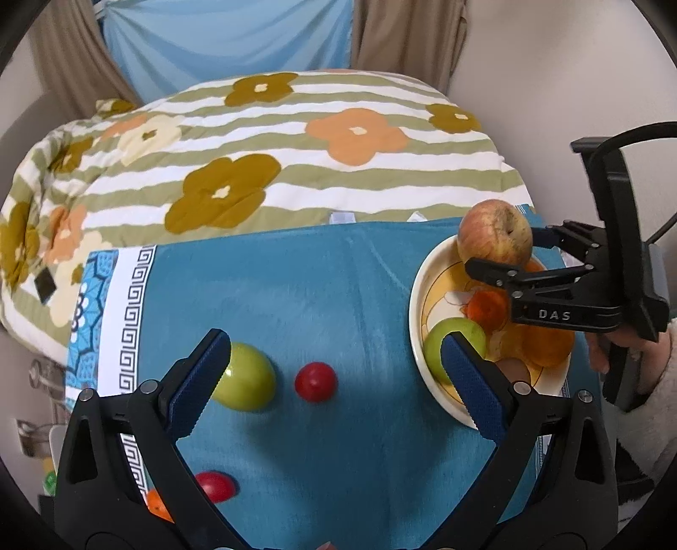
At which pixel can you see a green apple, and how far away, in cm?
(248, 377), 15.4 cm

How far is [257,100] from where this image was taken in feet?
2.47

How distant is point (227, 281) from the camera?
23.9 cm

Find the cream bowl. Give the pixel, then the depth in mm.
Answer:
(417, 305), 201 mm

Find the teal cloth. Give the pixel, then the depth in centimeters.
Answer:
(296, 288), 24.0 centimeters

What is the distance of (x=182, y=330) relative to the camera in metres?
0.21

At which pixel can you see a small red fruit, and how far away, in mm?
(315, 381), 176 mm

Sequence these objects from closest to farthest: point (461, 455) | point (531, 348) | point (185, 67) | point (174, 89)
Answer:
point (461, 455), point (531, 348), point (185, 67), point (174, 89)

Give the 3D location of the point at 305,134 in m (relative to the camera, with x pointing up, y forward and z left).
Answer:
(0.338, 0.648, 0.085)

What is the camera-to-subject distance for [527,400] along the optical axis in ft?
0.18

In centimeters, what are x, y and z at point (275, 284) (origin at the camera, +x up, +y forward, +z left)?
(-2.4, 24.1, 5.8)

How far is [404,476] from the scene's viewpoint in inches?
6.10

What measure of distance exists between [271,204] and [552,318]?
49.7 centimetres

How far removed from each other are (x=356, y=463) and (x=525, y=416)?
168 millimetres

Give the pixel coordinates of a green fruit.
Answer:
(436, 345)

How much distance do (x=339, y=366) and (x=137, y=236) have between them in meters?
0.56

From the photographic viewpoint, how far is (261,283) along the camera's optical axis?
24.0 cm

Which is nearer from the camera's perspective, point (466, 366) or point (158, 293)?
point (466, 366)

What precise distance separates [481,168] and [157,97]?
1560 millimetres

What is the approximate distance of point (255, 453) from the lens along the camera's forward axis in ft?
0.53

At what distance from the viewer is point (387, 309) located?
0.23 m

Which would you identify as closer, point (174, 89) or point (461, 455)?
point (461, 455)
